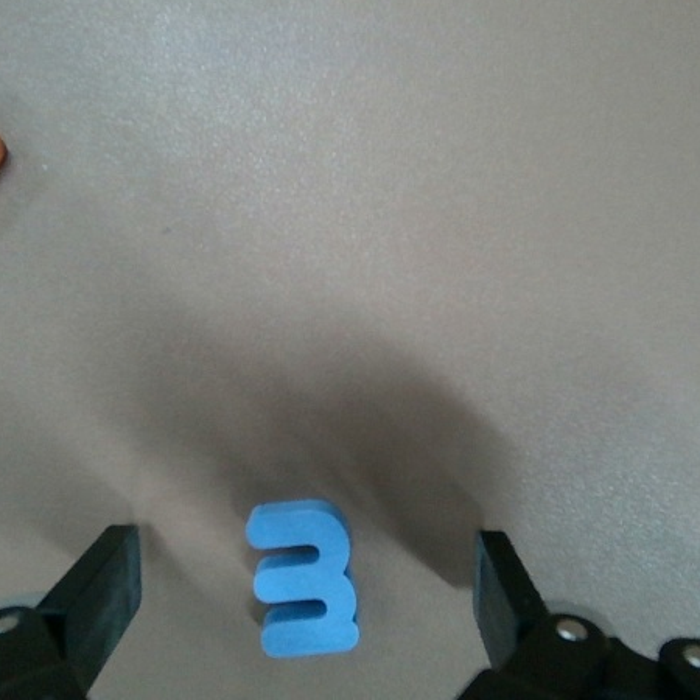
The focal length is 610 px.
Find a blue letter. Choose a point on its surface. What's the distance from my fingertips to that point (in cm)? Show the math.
Where the fingertips would meet: at (307, 561), depth: about 16.4 cm
Blue letter: at (305, 581), depth: about 14.5 cm
Forward = object depth - fingertip depth = 14.5 - 16.4 = -1.9 cm
Right of the fingertips: about 0.1 cm
Down from the fingertips: about -0.2 cm
Straight-line distance = sqrt(forward^2 + right^2 + down^2) = sqrt((-1.9)^2 + 0.1^2 + (-0.2)^2) = 1.9 cm
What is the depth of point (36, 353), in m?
0.146
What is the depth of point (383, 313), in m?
0.146
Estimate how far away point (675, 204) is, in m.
0.143
